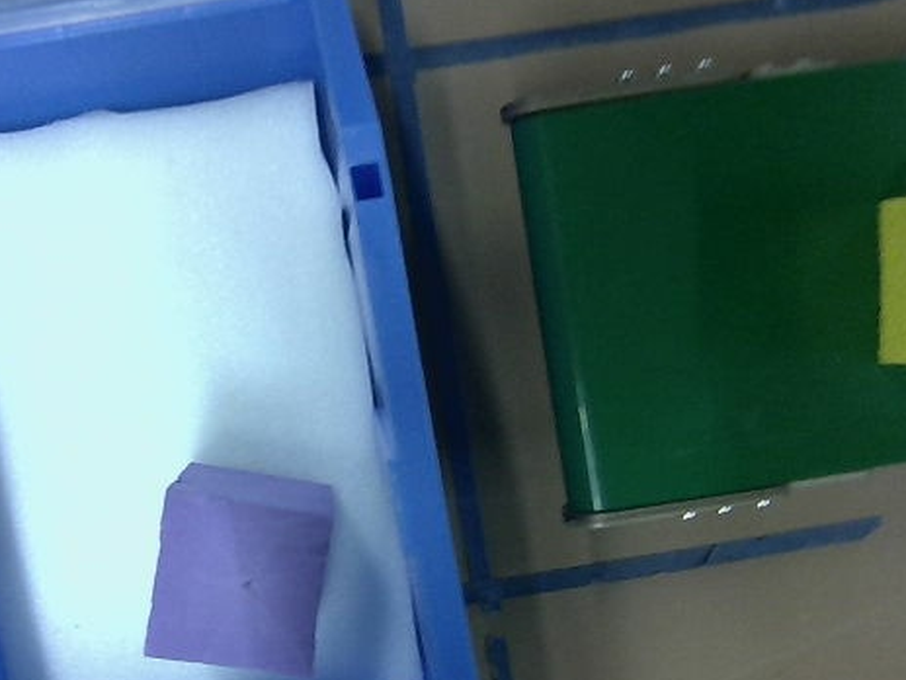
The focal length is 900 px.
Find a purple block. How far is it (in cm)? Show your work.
Location: (237, 573)
Endpoints: (227, 666), (254, 473)
Size in pixels = sqrt((254 - 227)**2 + (666 - 473)**2) = 195 px
Real size ~ 7.4 cm
Distance from the camera = focal length * real size / size in pixels = 900 * 7.4 / 195 = 34.2 cm
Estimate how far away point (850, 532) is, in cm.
40.6
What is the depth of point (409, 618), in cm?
37.2
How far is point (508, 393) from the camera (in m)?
0.397
